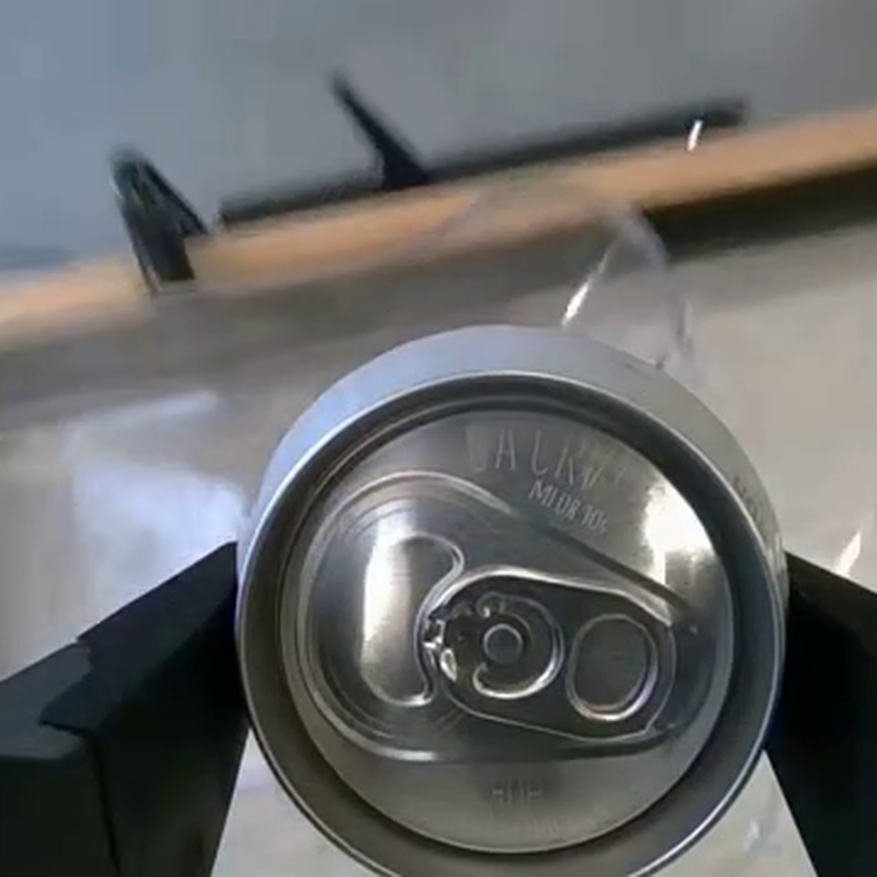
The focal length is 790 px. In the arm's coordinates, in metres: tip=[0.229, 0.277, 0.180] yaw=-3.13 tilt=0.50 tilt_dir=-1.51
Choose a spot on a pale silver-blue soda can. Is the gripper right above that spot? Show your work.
Pale silver-blue soda can: at (510, 598)
Where the gripper would land: (510, 583)
Gap right in the picture ≈ -0.002 m
Gap up in the picture ≈ -0.001 m
Picture right, in the arm's axes = (cos(yaw), sin(yaw)) = (cos(-3.13), sin(-3.13)) = (-1.000, -0.012)
Picture up, in the arm's axes = (-sin(yaw), cos(yaw)) = (0.012, -1.000)
Move = gap right * picture right + gap up * picture up = -0.002 * (-1.000, -0.012) + (-0.001) * (0.012, -1.000) = (0.002, 0.001) m
Goal = tip + move = (0.229, 0.277) + (0.002, 0.001) = (0.231, 0.278) m
Length of the move = sqrt(0.002^2 + 0.001^2) = 0.002 m
Lined up (within 0.02 m)? 0.002 < 0.02, so yes
